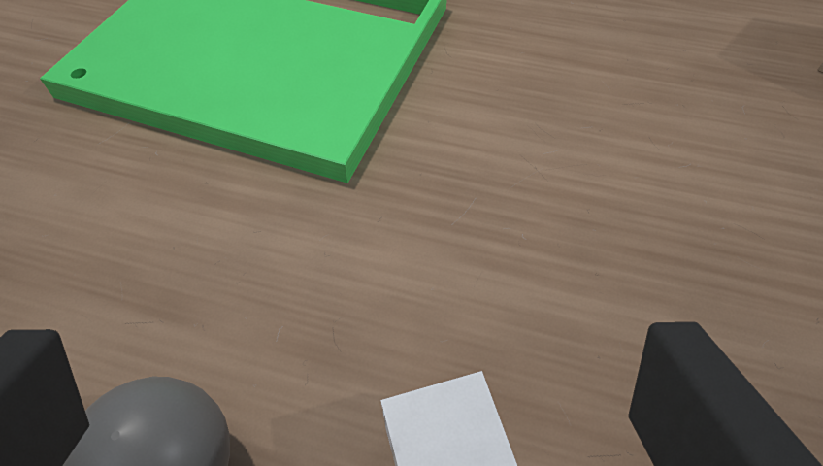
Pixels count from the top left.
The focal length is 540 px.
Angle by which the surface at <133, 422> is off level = 10 degrees
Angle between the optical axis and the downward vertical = 34 degrees
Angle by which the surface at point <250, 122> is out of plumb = 90 degrees
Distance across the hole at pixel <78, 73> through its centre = 0.3 inches
